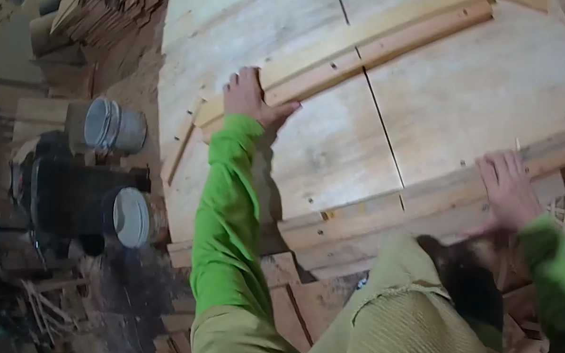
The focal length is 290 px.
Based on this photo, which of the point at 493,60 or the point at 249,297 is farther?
the point at 493,60

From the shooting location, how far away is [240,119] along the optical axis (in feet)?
1.575

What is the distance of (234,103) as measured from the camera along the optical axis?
511 mm

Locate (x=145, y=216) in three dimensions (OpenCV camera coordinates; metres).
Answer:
(-0.673, 0.207, 1.291)

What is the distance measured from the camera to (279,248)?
51.6 cm

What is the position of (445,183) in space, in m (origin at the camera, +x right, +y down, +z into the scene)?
(0.244, 0.016, 0.392)

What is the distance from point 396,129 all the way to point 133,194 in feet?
4.113

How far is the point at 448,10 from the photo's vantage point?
38.9cm

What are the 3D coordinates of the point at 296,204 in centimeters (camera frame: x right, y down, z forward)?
(2.4, 4.9, 51.3)

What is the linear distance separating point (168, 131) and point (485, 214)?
658 mm

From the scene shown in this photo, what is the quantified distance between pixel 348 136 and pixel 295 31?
24.9 centimetres

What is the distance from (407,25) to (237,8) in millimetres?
416

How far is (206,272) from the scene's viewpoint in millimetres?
340

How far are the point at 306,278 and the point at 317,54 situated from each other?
0.422 m

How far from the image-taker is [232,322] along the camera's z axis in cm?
25.7

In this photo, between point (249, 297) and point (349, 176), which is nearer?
point (249, 297)

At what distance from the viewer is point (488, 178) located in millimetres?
346

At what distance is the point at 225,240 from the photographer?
38.4cm

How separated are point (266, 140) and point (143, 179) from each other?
146.7cm

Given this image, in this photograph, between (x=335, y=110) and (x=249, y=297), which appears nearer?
(x=249, y=297)

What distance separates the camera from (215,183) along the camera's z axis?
0.422m
